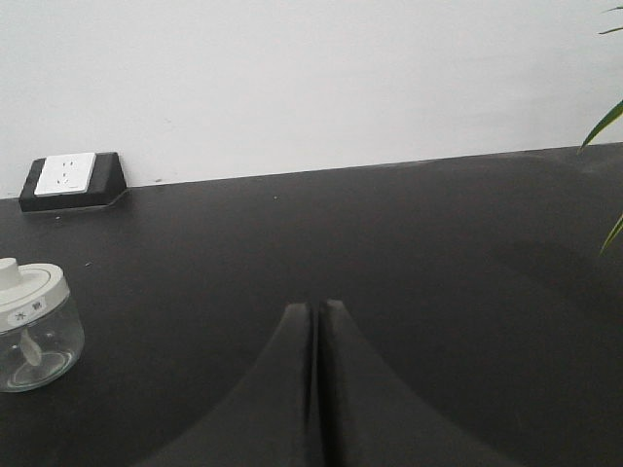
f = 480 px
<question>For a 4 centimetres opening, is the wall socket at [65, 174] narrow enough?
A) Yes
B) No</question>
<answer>B</answer>
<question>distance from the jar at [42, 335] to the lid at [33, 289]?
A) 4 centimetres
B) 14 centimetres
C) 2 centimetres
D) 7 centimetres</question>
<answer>A</answer>
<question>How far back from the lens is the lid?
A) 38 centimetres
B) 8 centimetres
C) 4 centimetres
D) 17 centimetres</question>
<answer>A</answer>
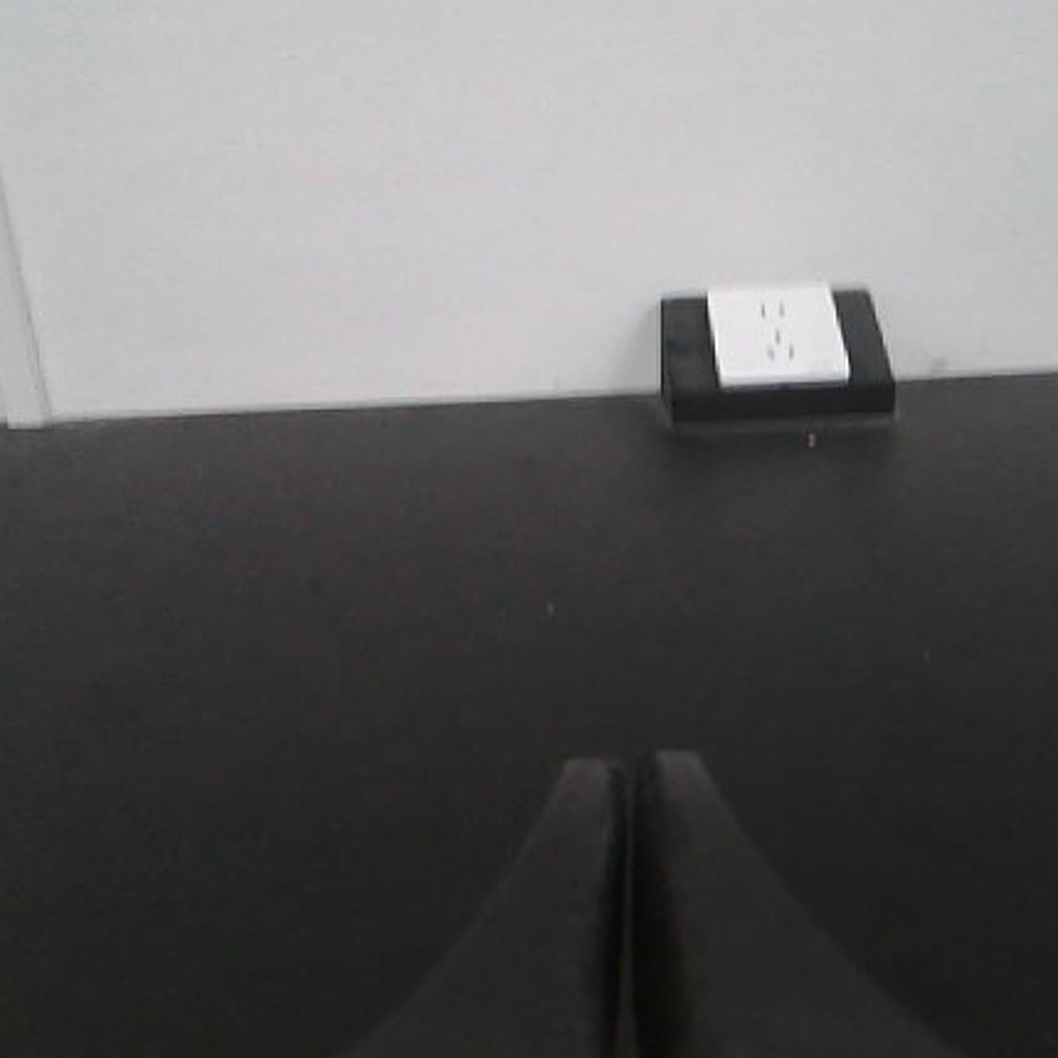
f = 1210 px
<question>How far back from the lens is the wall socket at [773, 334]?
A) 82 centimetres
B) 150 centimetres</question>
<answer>A</answer>
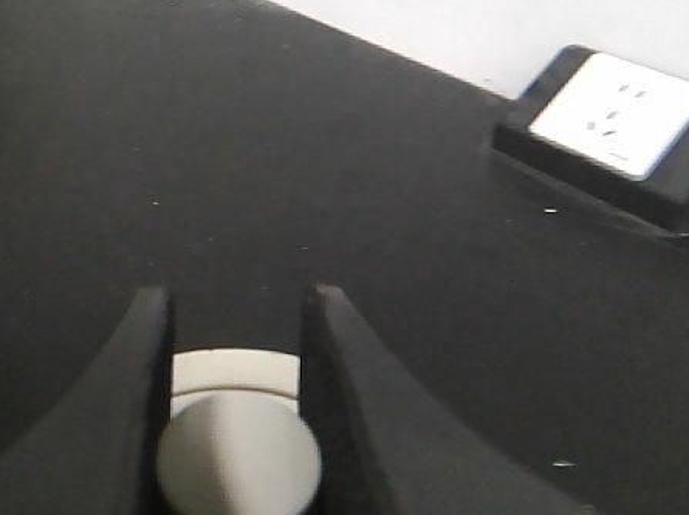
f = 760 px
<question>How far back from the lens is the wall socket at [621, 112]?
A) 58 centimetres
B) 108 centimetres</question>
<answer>A</answer>
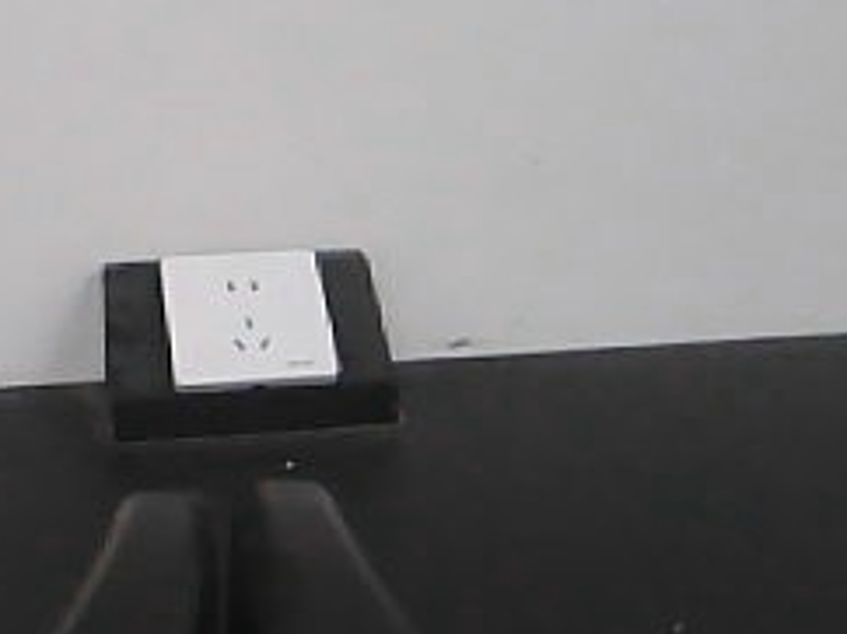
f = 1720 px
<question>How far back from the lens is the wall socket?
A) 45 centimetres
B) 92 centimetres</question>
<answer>B</answer>
